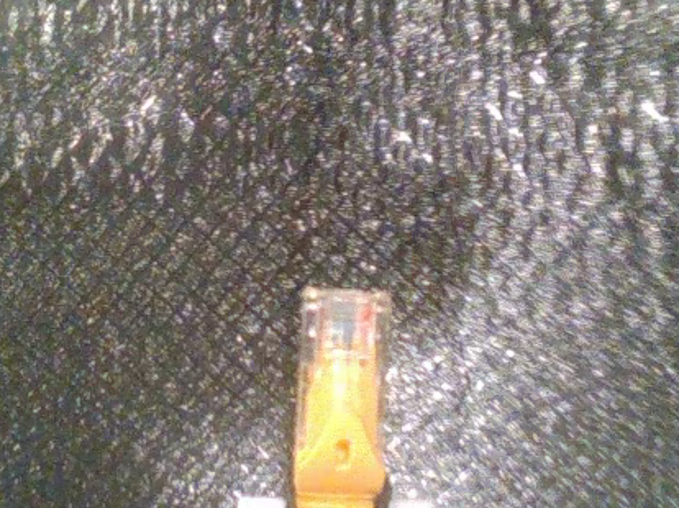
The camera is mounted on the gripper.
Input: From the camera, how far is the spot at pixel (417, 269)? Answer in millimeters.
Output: 349 mm
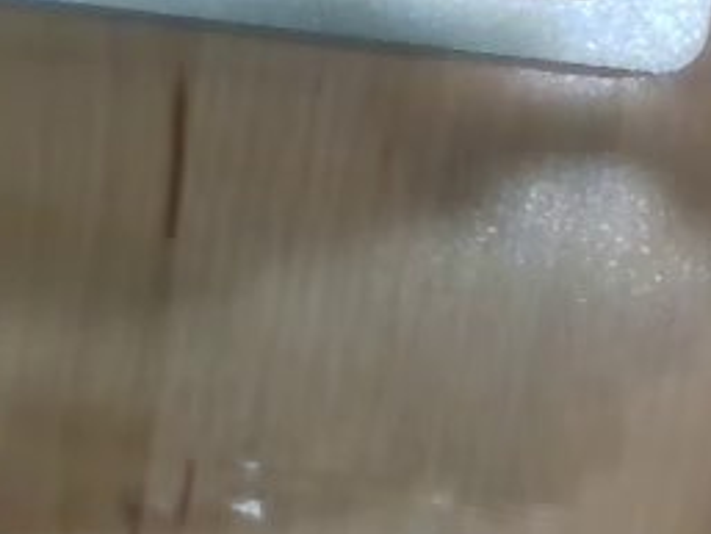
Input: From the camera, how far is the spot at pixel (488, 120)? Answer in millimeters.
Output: 170 mm
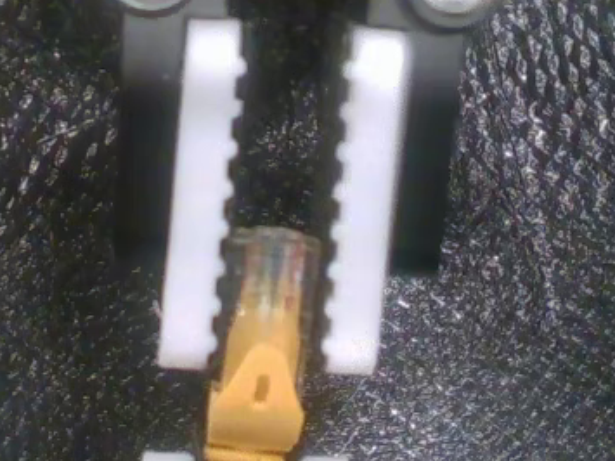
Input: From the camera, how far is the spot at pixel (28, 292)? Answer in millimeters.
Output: 406 mm
